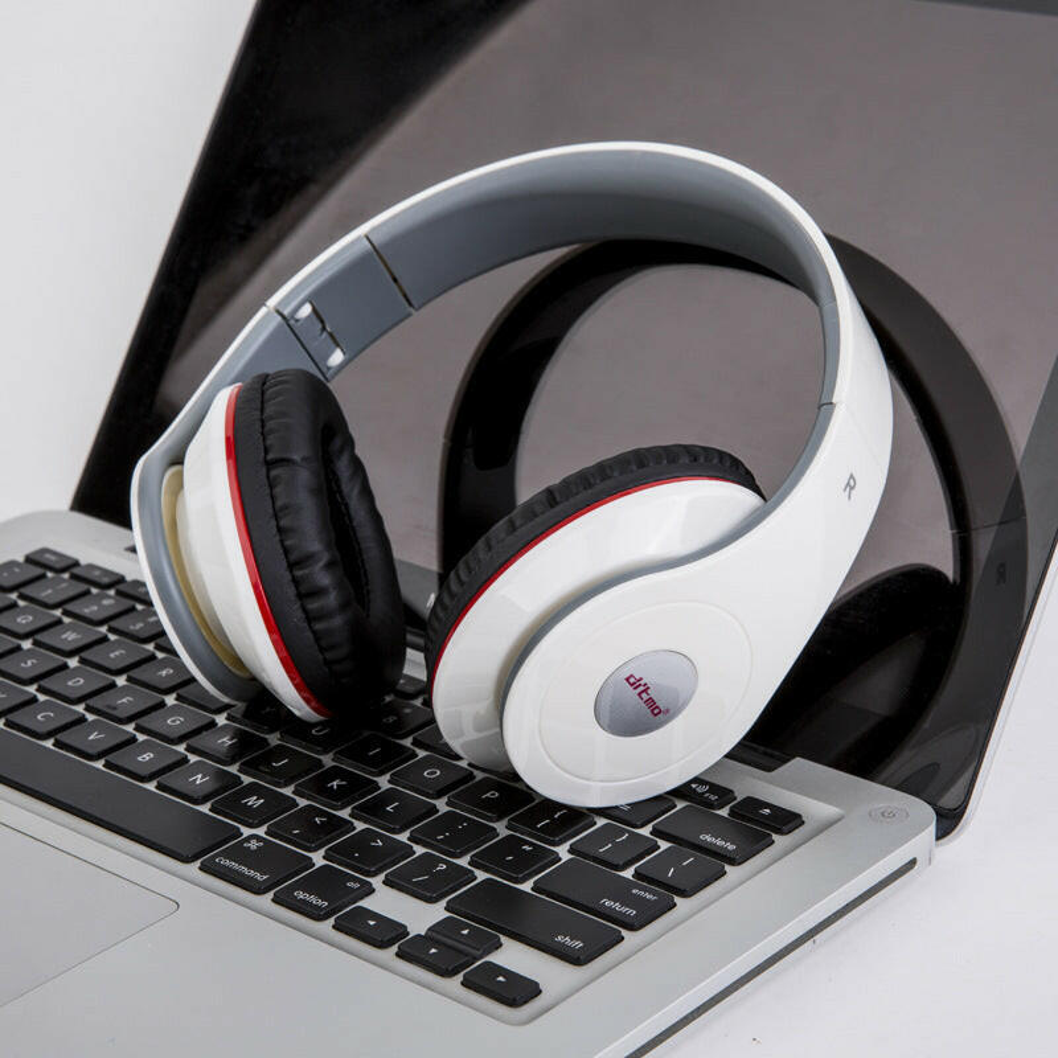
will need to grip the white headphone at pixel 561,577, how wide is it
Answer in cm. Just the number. 18.3
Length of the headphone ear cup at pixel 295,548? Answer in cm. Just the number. 8.5
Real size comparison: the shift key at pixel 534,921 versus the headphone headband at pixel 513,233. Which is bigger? headphone headband
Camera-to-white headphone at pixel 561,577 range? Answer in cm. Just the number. 58.7
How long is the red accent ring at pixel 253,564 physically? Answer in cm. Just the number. 8.2
